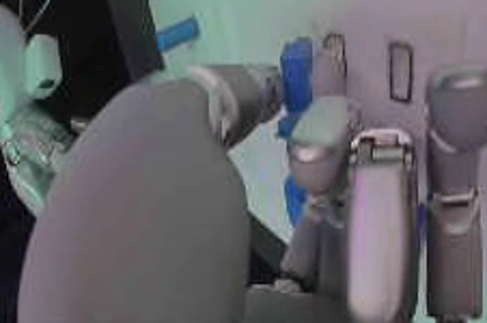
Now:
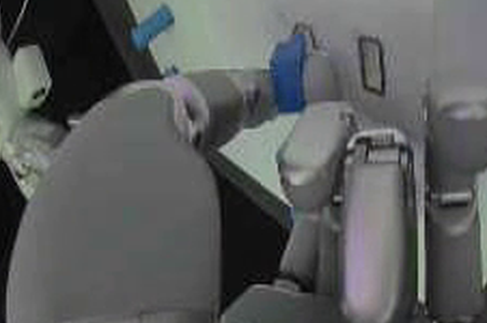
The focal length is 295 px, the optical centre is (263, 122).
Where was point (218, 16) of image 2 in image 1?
[247, 30]
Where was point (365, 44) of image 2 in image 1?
[396, 50]
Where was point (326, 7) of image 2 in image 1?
[360, 16]
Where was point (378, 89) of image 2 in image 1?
[404, 97]
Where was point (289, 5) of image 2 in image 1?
[323, 15]
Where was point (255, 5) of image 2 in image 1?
[288, 17]
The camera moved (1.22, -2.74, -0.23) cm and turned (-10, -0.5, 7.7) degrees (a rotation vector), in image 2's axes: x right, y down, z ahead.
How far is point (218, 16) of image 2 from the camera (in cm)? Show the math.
Same point in image 1: (247, 30)
Lens distortion: too large to triangulate
Estimated depth ≈ 19.9 cm
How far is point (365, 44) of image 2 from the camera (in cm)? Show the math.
Same point in image 1: (396, 50)
Lens distortion: too large to triangulate
Estimated depth ≈ 11.7 cm
